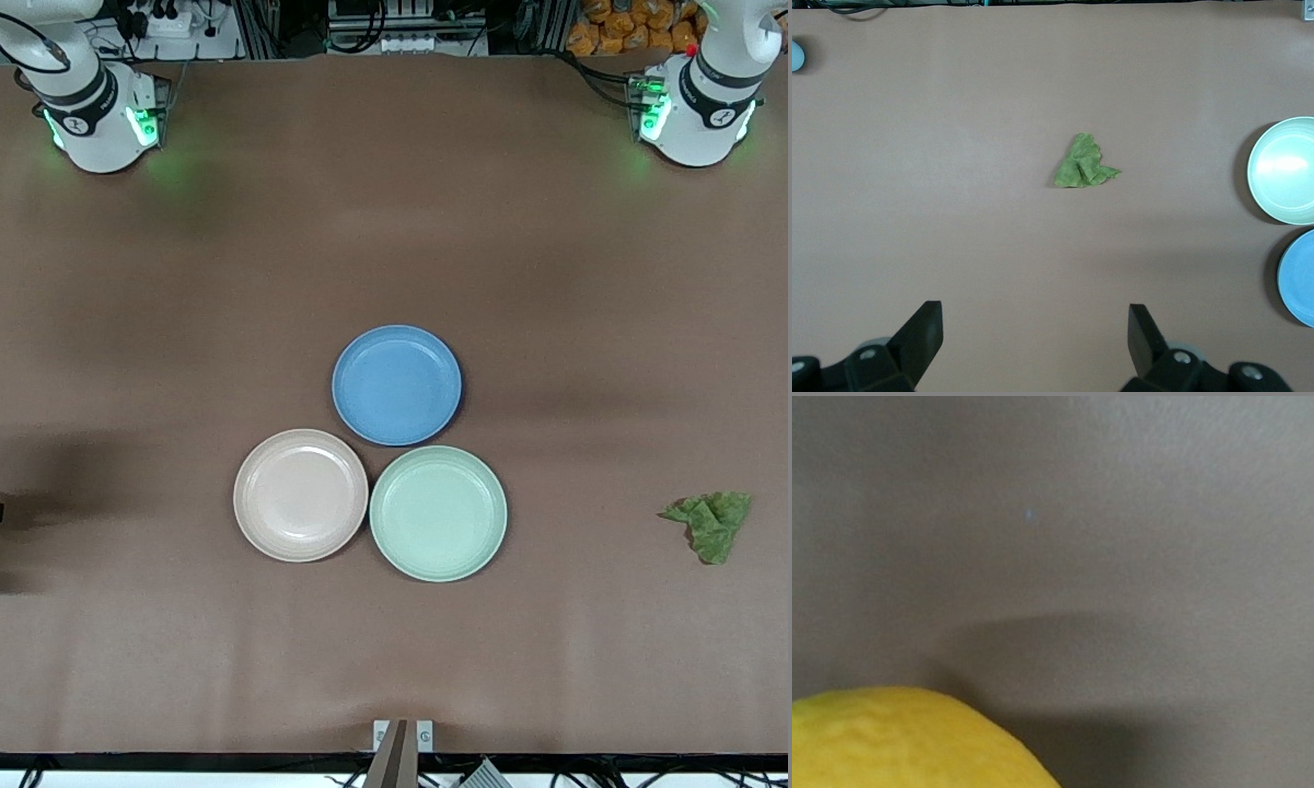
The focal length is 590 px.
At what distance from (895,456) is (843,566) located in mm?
33

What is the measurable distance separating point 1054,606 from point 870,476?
0.192 ft

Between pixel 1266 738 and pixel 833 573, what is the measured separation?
0.13 m

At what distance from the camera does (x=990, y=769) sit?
0.376ft

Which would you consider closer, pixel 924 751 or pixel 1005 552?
pixel 924 751

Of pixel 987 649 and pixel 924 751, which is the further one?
pixel 987 649

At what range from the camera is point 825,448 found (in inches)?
5.59

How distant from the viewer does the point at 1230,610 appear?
0.16 metres

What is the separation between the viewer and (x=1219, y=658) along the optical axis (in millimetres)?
168

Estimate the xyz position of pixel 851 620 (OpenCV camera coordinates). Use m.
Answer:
(-0.055, 0.008, 0.157)

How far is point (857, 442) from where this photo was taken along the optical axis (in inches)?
5.60

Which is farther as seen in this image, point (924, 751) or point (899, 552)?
point (899, 552)

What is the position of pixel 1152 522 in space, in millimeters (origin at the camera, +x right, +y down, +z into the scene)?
(25, -18, 154)

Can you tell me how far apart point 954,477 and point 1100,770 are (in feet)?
0.31

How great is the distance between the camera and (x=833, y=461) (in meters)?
0.14

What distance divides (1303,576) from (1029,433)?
0.08m

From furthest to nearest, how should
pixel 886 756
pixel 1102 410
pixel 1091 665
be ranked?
pixel 1091 665
pixel 1102 410
pixel 886 756

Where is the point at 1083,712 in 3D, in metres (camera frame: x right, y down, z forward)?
(0.008, 0.034, 0.172)

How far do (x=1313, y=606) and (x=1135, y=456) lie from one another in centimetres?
6.3

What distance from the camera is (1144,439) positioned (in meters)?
0.15

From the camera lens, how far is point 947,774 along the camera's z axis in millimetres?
109

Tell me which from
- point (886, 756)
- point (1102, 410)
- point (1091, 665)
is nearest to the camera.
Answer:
point (886, 756)

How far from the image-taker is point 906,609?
0.16m
